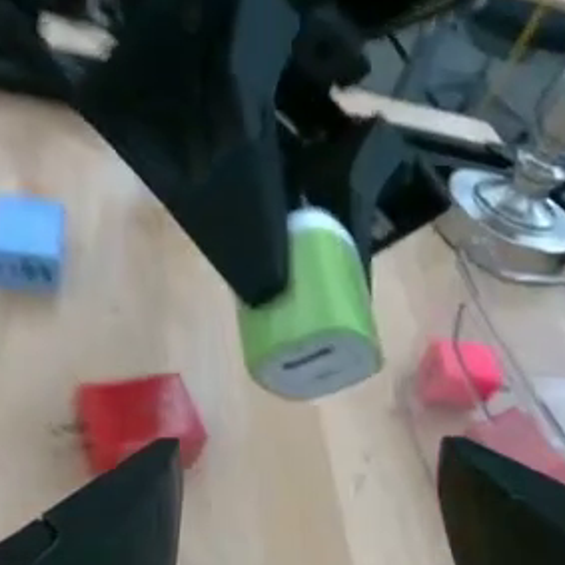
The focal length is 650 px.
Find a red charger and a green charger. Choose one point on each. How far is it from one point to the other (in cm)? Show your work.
Red charger: at (138, 410), depth ~ 32.0 cm
Green charger: at (308, 336), depth ~ 13.7 cm
Difference in the image plane ~ 7.4 cm
Depth difference = 32.0 - 13.7 = 18.3 cm
Straight-line distance = sqrt(difference in the image plane**2 + depth difference**2) = sqrt(7.4**2 + 18.3**2) = 19.7 cm
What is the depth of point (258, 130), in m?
0.151
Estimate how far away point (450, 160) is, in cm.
64.9
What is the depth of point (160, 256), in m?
0.449
